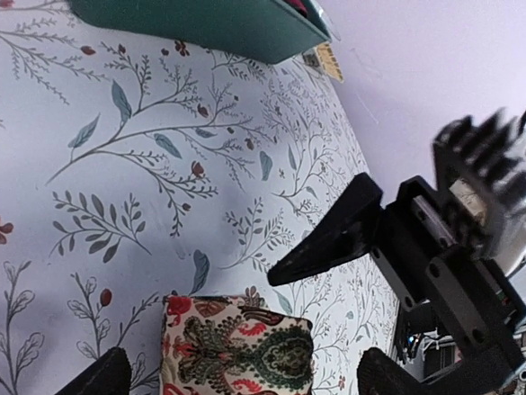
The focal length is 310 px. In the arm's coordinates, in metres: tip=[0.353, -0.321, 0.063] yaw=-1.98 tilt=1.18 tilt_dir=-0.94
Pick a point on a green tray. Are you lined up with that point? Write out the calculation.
Green tray: at (263, 31)
Going straight down, the gripper lands at: (204, 365)
Error right in the image ~ 0.040 m
Error up in the image ~ 0.263 m
Image right, in the arm's axes = (cos(yaw), sin(yaw)) = (cos(-1.98), sin(-1.98)) = (-0.398, -0.917)
Image up, in the arm's axes = (-sin(yaw), cos(yaw)) = (0.917, -0.398)
Move = error right * image right + error up * image up = 0.040 * (-0.398, -0.917) + 0.263 * (0.917, -0.398) = (0.225, -0.141) m
Goal = tip + move = (0.353, -0.321) + (0.225, -0.141) = (0.578, -0.462) m
Distance to move = sqrt(0.225**2 + (-0.141)**2) = 0.266 m
Lined up (within 0.02 m)? 0.266 >= 0.02, so no
